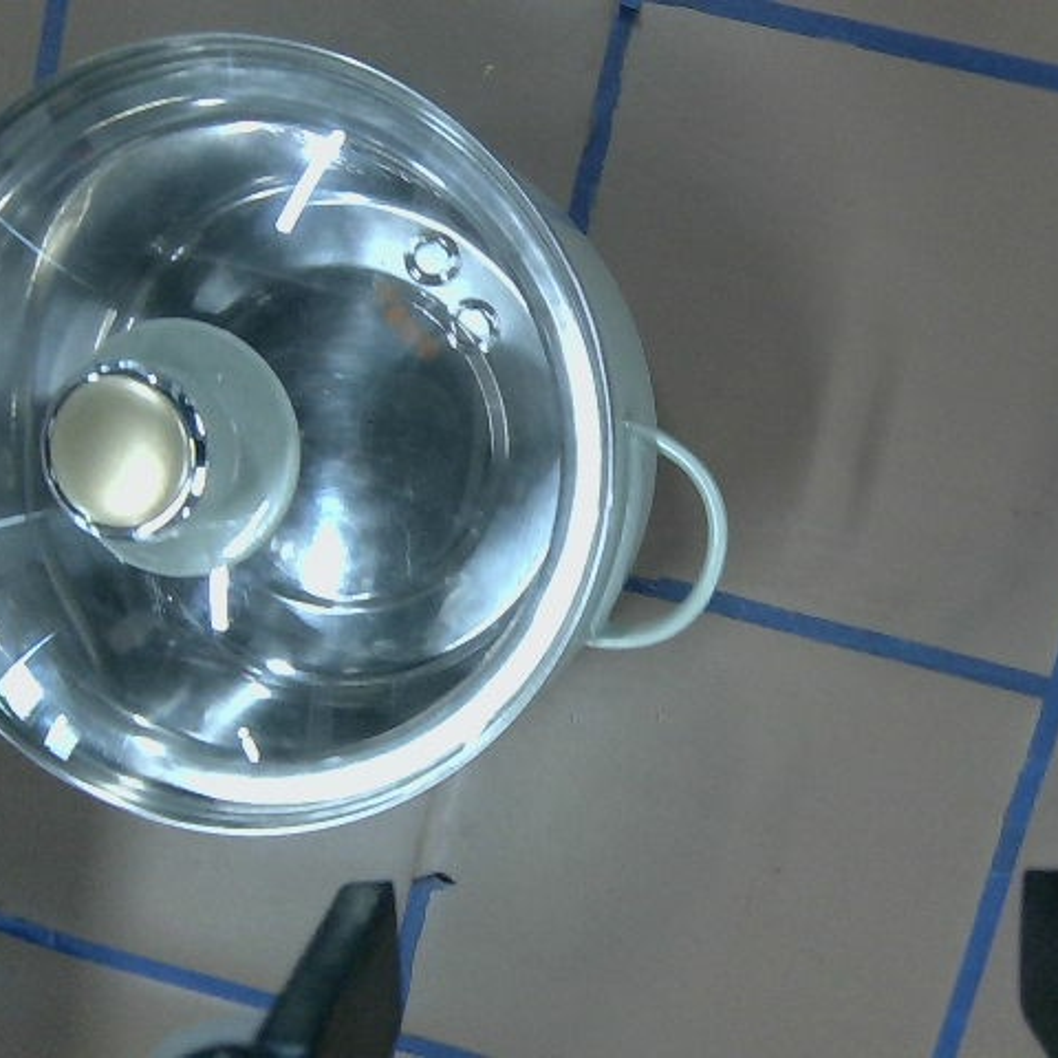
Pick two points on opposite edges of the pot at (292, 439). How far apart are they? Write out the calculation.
Real size ~ 24.4 cm
Edges: (39, 91), (462, 765)
Apparent size = sqrt((462 - 39)**2 + (765 - 91)**2) = 796 px
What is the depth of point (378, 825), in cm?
47.0
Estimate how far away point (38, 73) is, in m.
0.449
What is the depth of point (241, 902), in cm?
48.1
